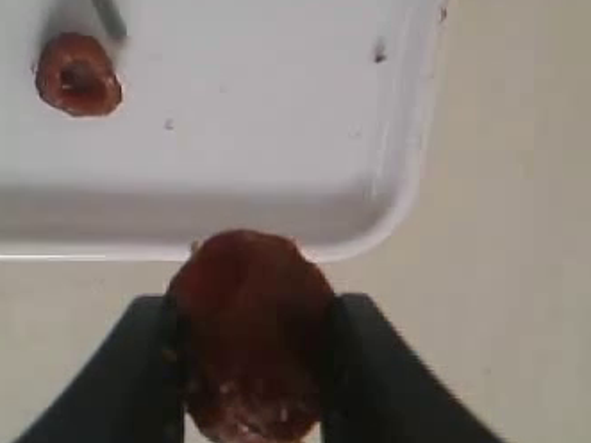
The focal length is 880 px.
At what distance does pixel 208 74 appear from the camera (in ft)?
0.884

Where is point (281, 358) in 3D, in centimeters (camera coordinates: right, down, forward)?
(-0.2, 1.7, 11.5)

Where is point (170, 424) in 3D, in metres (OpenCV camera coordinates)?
(-0.015, 0.024, 0.107)

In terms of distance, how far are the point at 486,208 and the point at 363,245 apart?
0.177 feet

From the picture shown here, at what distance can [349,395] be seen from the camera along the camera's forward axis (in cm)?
10.0

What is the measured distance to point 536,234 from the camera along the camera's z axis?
34.1cm

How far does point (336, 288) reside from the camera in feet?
1.047

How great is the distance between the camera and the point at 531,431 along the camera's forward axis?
0.380 meters

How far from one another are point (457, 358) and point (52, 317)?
0.156 m

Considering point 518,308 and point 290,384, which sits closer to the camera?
point 290,384

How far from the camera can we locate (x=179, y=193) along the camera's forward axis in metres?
0.281

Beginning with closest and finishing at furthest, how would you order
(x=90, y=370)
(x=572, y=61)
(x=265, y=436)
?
1. (x=90, y=370)
2. (x=265, y=436)
3. (x=572, y=61)

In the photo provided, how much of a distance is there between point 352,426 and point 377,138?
20.8 cm

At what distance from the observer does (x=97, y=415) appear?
87mm

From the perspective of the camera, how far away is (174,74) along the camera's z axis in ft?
0.871

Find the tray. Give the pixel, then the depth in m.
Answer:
(409,152), 0.301 m

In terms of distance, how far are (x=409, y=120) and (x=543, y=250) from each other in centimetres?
8.6

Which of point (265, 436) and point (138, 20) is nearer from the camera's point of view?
point (265, 436)
